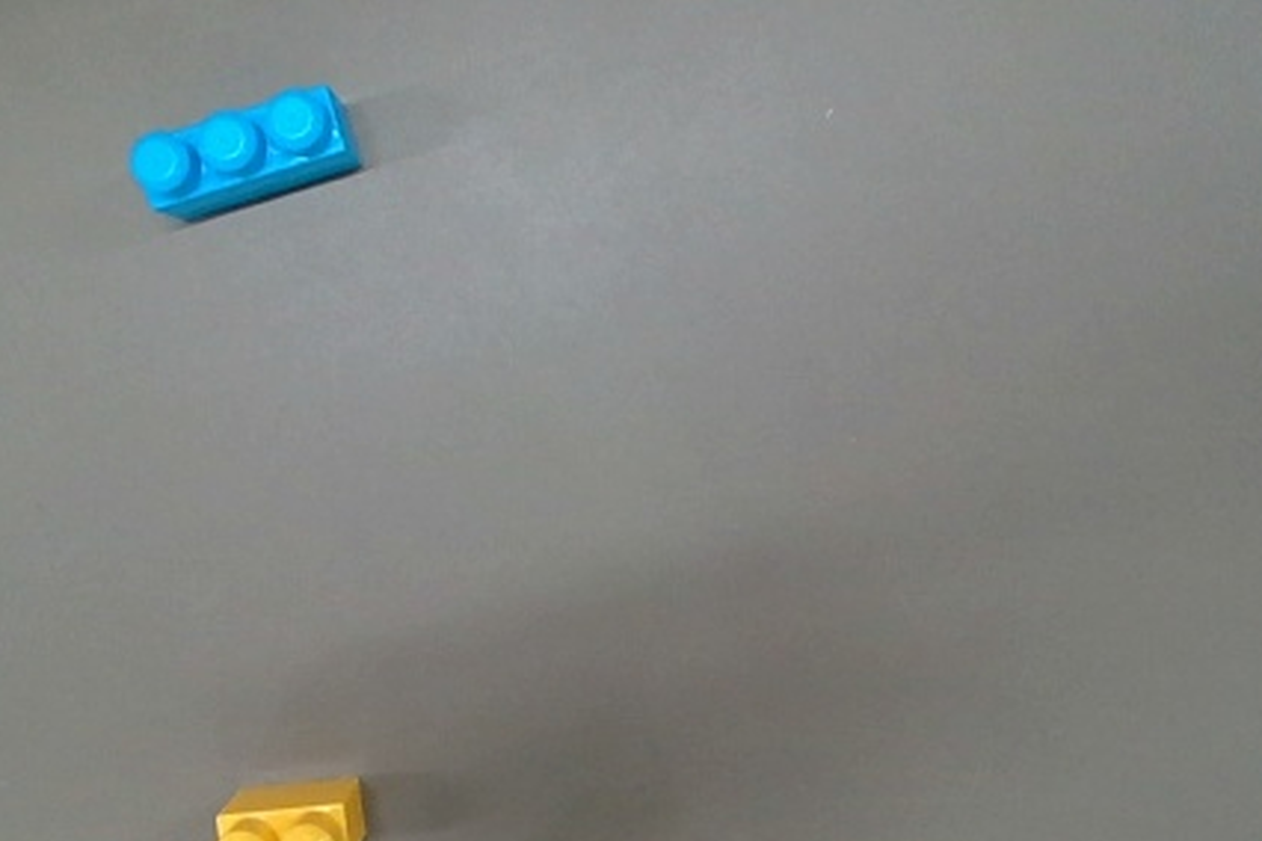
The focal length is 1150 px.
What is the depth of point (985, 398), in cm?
55.9
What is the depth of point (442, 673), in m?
0.577
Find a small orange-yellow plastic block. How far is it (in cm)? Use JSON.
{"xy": [300, 827], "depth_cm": 53.1}
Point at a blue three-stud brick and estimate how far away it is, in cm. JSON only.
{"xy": [241, 158], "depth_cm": 51.7}
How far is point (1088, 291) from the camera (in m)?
0.554
